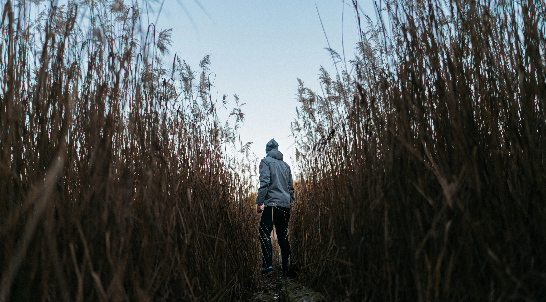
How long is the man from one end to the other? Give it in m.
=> About 1.79 m.
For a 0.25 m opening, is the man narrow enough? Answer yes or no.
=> No.
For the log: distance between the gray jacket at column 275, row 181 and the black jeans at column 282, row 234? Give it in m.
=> About 0.72 m.
